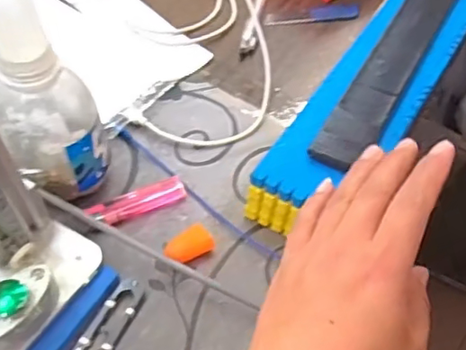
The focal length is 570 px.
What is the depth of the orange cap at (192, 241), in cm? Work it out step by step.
Edge pixels: (168, 257), (210, 233)
Real size ≈ 3.7 cm
Size in pixels = √((210 - 168)² + (257 - 233)²) = 48 px
Distance = focal length · real size / size in pixels = 570 · 3.7 / 48 = 43.9 cm
